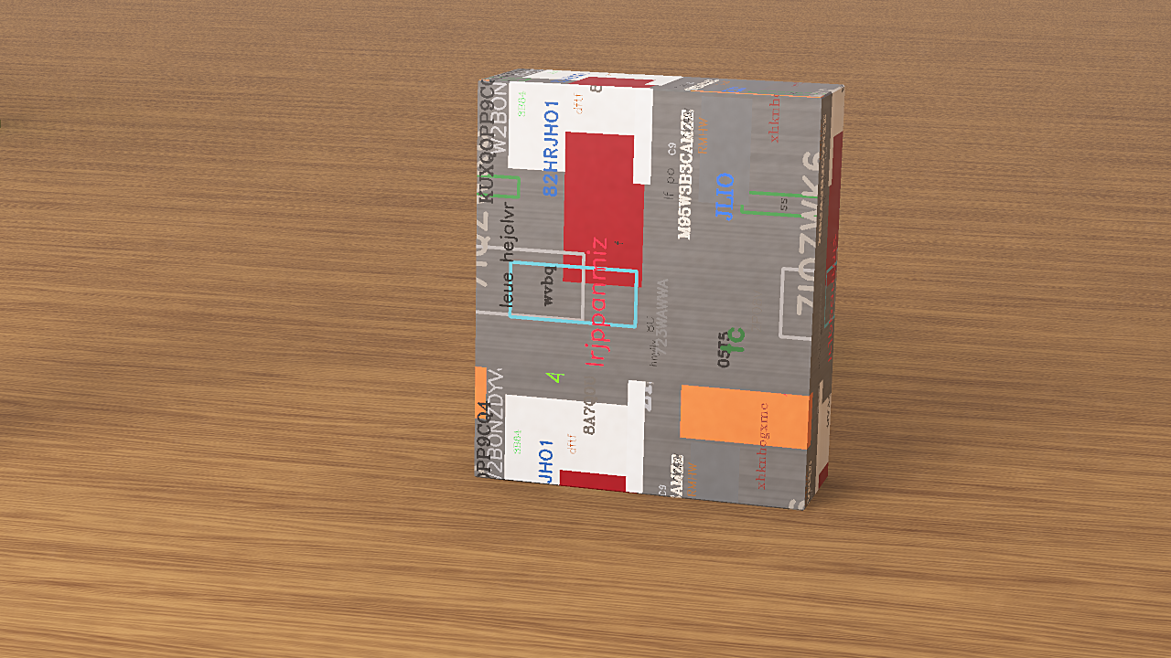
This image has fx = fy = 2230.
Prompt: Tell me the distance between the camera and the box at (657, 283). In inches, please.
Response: 41.0

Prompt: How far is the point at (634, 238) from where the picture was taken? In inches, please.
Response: 41.0

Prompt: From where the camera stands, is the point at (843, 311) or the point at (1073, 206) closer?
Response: point at (843, 311)

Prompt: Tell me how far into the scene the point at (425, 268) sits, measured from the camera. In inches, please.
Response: 63.6

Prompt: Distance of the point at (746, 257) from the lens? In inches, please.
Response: 40.5

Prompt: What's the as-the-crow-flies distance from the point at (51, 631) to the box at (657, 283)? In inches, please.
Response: 12.9

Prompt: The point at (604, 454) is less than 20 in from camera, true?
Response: no

